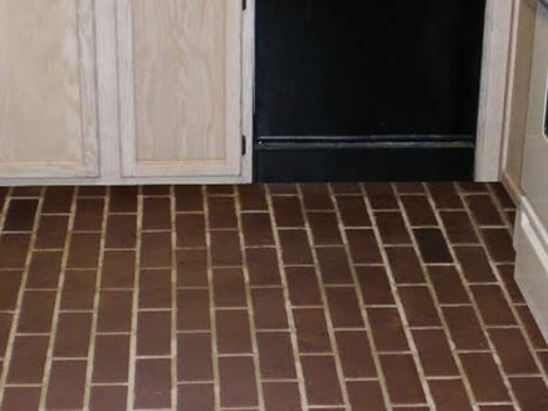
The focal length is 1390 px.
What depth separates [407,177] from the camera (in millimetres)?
4215

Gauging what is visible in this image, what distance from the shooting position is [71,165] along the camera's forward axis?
4.15 metres

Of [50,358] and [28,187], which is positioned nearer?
[50,358]

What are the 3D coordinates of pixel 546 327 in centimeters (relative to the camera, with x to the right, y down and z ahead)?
(64, 29, 331)

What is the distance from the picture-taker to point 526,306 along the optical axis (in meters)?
3.50

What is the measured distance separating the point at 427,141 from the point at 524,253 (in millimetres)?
778

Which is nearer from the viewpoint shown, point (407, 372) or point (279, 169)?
point (407, 372)

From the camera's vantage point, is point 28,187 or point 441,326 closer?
point 441,326

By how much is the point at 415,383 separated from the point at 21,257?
118 centimetres

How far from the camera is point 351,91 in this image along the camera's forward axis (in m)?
4.12

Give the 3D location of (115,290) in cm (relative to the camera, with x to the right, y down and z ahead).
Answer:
(-41, 22, 355)

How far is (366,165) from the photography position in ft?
13.8

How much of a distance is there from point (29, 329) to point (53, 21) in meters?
1.04

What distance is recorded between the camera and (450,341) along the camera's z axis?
3329 mm

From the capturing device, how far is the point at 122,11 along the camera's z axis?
157 inches

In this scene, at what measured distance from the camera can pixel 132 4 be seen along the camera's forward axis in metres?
3.97

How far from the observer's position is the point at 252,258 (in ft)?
12.2

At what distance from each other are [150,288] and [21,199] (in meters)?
0.72

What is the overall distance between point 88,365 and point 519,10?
165 cm

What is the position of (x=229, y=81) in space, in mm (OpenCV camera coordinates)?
(-131, -365, 4082)

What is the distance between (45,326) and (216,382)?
0.50 meters
